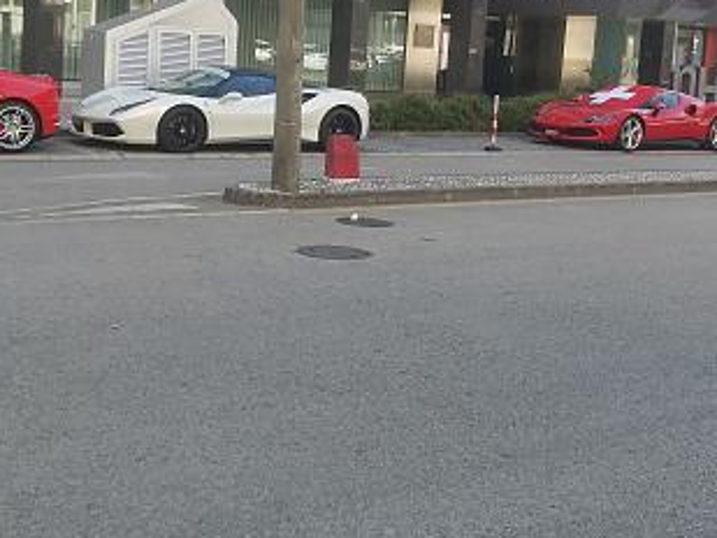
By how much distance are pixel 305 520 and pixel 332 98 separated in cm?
1488

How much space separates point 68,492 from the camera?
15.0 ft

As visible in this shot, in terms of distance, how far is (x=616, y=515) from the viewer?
4.75 meters

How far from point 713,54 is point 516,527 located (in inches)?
1733

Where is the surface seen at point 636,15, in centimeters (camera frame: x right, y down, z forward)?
(751, -685, 3238)

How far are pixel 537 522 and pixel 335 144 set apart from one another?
937 centimetres

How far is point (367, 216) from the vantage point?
481 inches

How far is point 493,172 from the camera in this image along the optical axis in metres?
16.9

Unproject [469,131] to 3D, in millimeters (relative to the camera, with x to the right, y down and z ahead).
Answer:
(2212, -2746, 24011)

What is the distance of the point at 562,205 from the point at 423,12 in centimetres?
2149

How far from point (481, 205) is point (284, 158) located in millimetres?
2423

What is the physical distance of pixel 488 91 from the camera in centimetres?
3847

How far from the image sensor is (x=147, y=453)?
502 cm

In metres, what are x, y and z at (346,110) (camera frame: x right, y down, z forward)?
(-0.18, -2.52, 19.12)

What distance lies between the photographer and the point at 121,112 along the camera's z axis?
56.3 feet

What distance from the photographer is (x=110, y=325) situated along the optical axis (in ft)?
23.0

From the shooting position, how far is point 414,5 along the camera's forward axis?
1348 inches
